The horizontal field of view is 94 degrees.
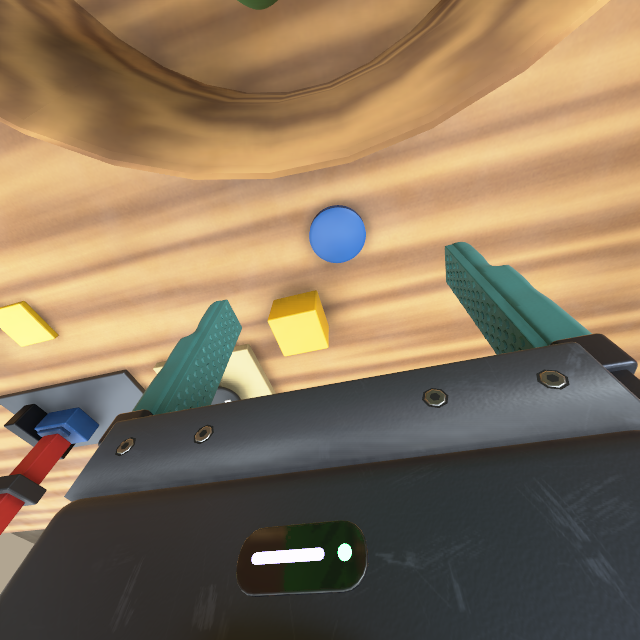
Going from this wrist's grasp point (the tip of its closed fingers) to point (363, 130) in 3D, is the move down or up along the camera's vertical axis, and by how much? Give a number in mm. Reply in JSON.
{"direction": "up", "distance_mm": 66}

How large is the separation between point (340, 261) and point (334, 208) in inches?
1.94

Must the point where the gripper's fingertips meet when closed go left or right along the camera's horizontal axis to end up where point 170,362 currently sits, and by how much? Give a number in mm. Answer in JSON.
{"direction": "left", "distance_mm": 68}

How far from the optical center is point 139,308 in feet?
1.087

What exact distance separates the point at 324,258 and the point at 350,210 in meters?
0.049

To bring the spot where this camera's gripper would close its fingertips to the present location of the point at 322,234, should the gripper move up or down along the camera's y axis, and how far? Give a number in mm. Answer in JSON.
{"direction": "up", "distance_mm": 62}

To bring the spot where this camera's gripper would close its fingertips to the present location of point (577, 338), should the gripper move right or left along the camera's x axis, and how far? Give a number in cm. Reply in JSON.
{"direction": "right", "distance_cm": 5.7}

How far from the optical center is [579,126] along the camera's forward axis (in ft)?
0.735

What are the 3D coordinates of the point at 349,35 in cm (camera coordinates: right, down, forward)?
(1.9, -18.6, 19.2)

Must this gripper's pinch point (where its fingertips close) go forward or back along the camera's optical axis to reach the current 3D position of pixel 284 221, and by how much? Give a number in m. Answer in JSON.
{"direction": "forward", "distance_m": 0.119}

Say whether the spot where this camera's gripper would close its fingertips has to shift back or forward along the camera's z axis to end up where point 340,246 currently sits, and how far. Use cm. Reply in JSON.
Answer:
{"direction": "forward", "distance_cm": 12.1}

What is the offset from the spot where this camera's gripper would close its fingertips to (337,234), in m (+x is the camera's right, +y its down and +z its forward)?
(0.009, -0.062, 0.115)

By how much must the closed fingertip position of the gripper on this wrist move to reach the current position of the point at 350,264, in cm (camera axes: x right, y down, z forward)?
(2.4, -4.0, 14.2)

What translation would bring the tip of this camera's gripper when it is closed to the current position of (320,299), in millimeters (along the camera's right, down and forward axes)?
(-6, -7, 167)

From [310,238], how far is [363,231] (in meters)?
0.048

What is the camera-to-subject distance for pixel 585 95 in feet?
0.699

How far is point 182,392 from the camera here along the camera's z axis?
106mm

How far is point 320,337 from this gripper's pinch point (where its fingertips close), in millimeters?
150

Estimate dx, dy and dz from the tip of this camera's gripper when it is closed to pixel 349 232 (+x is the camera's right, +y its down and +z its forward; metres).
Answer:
(0.020, -0.064, 0.113)

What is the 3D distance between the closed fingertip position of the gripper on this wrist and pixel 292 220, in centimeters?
14.5
